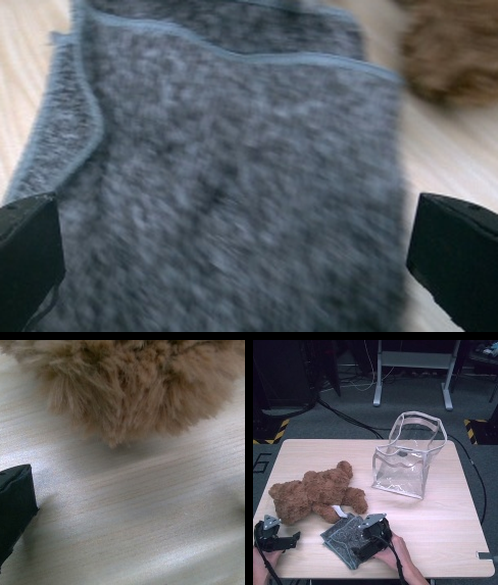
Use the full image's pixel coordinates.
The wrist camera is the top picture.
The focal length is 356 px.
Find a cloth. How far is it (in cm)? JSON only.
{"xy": [224, 205], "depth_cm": 12.8}
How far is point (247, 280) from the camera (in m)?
0.112
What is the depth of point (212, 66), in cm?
16.7
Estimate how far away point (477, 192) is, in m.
0.132
